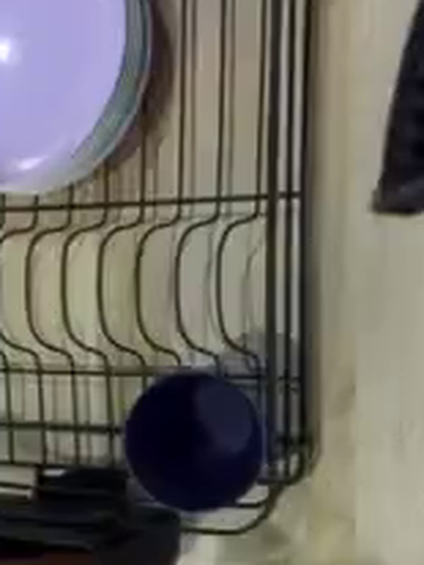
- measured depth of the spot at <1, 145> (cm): 66
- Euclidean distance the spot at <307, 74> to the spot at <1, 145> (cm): 19
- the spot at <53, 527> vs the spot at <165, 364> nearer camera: spot at <53, 527>
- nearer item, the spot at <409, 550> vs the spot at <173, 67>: spot at <409, 550>
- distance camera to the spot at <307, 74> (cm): 63
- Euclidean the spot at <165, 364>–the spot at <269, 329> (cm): 9
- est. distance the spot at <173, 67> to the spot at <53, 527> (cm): 30
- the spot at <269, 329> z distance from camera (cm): 60
